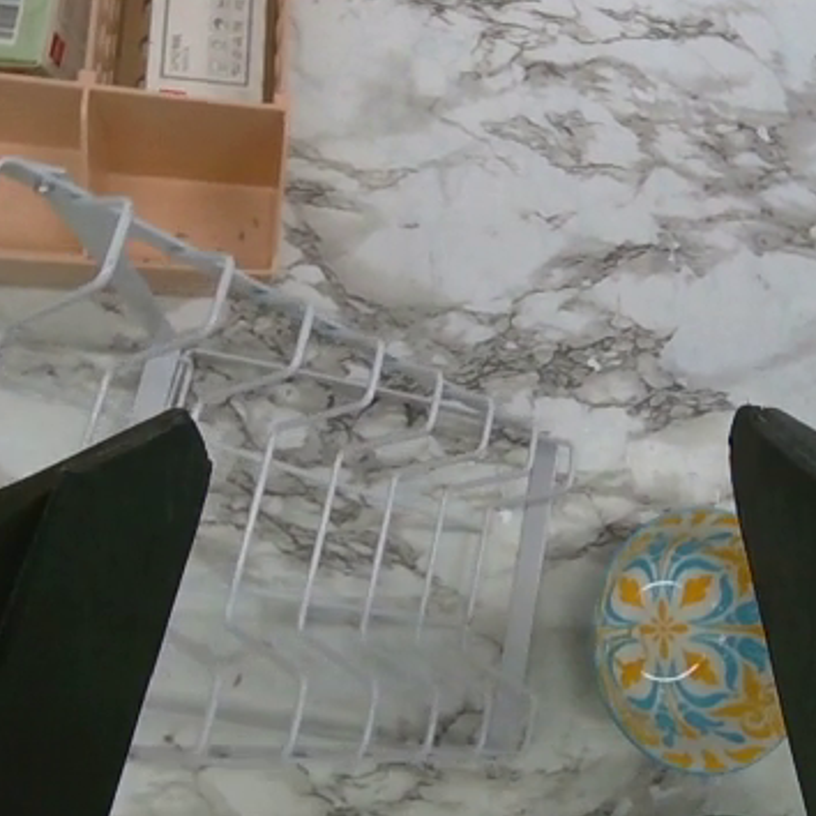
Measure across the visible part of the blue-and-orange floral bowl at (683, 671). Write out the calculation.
Physical span ≈ 11.4 cm
Edge pixels: (650, 524), (708, 773)
Apparent span = √((708 - 650)² + (773 - 524)²) = 256 px
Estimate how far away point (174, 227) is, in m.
0.45
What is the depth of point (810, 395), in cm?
54.6
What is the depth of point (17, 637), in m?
0.09
